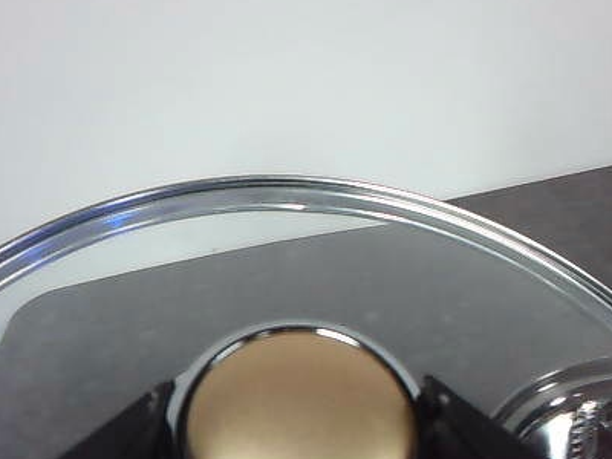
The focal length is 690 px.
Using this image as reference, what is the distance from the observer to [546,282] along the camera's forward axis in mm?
190

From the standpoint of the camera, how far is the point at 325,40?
0.771 m

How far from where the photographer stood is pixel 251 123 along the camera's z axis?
0.809 m

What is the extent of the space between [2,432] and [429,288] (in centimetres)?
46.6

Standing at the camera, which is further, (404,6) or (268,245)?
(268,245)

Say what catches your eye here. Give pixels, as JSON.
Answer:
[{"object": "glass lid", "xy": [254, 198]}]

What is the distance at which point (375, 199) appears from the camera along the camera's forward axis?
7.92 inches

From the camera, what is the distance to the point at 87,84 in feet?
2.500

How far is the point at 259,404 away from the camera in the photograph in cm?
10.4

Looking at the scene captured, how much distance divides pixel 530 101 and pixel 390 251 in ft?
0.789

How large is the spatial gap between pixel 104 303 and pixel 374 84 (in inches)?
16.52

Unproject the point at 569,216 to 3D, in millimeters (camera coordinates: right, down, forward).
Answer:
(308, -15, 818)

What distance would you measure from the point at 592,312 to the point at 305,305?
603 mm

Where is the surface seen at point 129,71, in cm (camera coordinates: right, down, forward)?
(-19.1, -17.1, 76.0)

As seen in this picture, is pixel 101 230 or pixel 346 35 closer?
pixel 101 230

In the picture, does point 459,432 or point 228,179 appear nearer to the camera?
point 459,432

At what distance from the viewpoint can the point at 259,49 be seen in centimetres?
76.7

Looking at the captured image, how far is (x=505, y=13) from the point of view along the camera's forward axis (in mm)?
778
